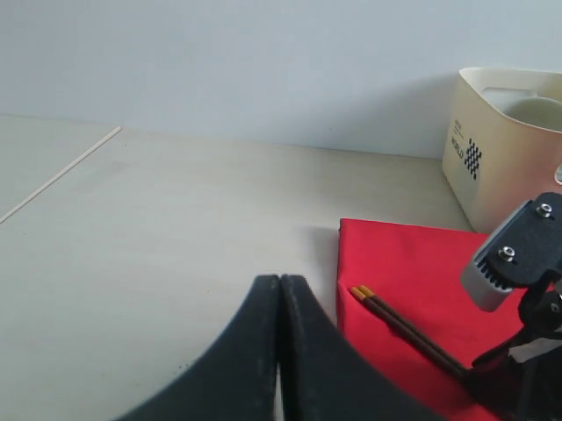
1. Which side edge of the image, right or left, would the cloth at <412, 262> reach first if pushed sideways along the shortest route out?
right
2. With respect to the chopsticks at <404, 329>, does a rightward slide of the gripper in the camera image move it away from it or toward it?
toward it
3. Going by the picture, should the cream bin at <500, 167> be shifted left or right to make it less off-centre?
left
